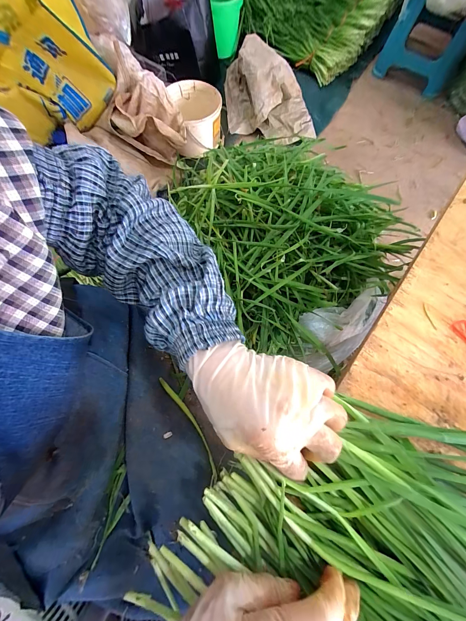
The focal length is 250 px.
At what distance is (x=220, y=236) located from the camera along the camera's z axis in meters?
0.433

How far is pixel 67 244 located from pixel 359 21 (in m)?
1.414

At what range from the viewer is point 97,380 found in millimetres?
281

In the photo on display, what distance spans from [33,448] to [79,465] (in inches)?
3.33

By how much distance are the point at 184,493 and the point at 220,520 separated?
9.3cm

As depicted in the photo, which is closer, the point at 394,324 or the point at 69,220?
the point at 69,220

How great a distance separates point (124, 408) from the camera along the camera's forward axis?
1.020ft

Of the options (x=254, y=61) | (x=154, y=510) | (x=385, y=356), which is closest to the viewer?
(x=385, y=356)

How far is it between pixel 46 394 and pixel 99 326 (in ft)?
0.409

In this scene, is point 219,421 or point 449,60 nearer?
point 219,421

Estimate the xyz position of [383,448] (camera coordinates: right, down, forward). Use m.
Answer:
(0.125, 0.116, 0.205)

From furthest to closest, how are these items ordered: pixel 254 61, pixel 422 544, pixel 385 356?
pixel 254 61 > pixel 385 356 > pixel 422 544

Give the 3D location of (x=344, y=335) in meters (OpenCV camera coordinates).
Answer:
(0.170, 0.038, 0.377)

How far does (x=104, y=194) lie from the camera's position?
21.8cm

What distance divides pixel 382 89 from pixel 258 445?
1.459 m

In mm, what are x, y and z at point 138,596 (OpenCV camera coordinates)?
(-79, 239, 206)

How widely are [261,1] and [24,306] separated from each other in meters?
1.228

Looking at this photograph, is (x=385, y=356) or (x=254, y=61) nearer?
(x=385, y=356)

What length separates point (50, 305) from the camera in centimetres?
19.9

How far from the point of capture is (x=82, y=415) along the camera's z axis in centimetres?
26.5

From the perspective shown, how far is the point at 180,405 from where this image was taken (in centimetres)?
33.1

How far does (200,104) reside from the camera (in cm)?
88.3

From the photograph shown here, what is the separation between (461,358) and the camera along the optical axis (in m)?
0.269
